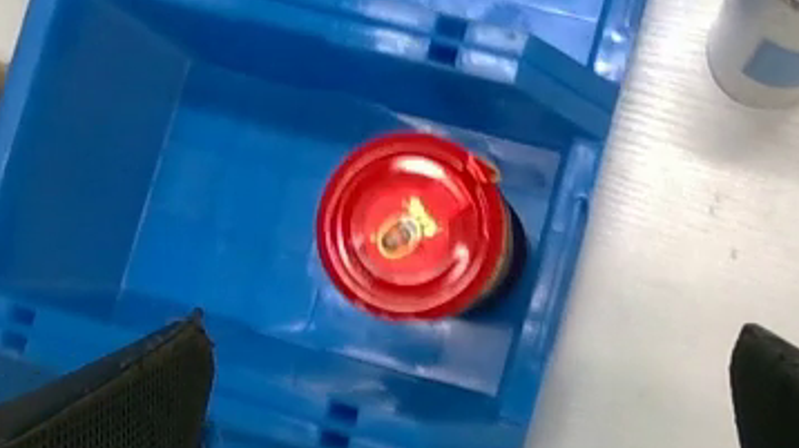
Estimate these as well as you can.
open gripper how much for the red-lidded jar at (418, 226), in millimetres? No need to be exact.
approximately 65 millimetres
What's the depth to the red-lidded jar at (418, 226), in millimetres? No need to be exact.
approximately 299 millimetres
